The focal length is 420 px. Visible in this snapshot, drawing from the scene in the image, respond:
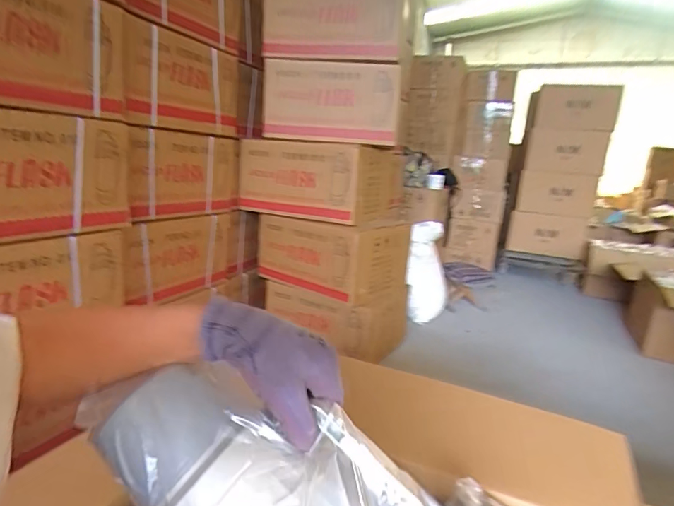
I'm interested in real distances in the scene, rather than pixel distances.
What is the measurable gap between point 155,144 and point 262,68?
0.378 m

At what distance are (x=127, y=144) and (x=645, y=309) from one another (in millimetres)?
2401

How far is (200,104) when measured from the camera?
122.3cm

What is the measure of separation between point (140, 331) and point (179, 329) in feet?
0.103

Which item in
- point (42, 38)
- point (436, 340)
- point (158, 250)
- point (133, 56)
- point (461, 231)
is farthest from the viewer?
point (461, 231)

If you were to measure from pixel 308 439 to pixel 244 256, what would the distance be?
4.599ft

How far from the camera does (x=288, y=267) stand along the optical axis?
1.618m

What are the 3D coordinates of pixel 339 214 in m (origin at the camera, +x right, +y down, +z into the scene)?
(0.008, -0.132, 1.447)

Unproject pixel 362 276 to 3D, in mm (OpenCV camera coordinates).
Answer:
(91, 84, 1502)

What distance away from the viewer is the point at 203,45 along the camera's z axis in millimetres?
1149

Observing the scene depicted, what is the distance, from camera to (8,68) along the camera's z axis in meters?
0.891

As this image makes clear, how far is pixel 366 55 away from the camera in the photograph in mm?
1209

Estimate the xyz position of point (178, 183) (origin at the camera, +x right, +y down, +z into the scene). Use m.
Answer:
(-0.495, -0.217, 1.321)

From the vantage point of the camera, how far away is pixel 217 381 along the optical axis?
351 mm

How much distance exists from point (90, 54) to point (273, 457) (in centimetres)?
106.7

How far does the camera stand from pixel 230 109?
1.427 metres

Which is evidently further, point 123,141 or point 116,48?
point 123,141

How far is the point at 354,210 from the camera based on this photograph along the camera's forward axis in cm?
143.0

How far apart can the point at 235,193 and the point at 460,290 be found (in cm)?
136.8

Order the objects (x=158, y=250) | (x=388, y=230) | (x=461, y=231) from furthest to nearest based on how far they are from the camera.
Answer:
(x=461, y=231) → (x=388, y=230) → (x=158, y=250)

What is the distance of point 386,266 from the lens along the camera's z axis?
158.7 centimetres

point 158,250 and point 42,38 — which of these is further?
point 158,250

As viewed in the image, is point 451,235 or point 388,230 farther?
point 451,235
